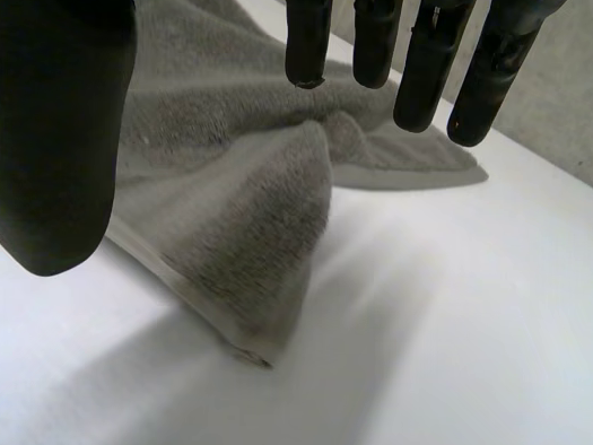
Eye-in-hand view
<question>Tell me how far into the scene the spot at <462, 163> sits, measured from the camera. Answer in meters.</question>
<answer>0.493m.</answer>
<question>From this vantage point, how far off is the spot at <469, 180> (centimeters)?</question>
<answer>48.4cm.</answer>
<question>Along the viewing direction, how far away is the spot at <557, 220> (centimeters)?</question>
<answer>48.4cm.</answer>
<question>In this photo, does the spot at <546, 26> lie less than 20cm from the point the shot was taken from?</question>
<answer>No.</answer>
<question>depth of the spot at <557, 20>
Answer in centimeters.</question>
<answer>52.5cm.</answer>
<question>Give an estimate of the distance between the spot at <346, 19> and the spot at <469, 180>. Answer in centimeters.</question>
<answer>33.5cm.</answer>
